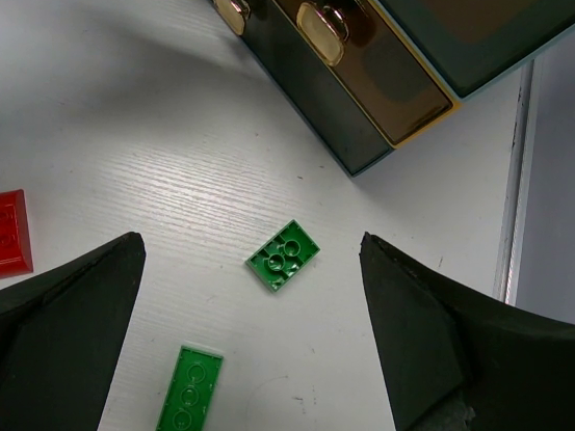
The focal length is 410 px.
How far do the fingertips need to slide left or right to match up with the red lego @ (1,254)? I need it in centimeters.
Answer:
Left 18.0cm.
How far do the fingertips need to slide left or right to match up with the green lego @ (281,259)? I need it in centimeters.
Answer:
Right 1.5cm.
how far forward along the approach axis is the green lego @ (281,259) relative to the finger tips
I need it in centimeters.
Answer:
About 7.9cm.
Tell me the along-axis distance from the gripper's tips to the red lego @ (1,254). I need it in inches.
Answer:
About 2.5in.
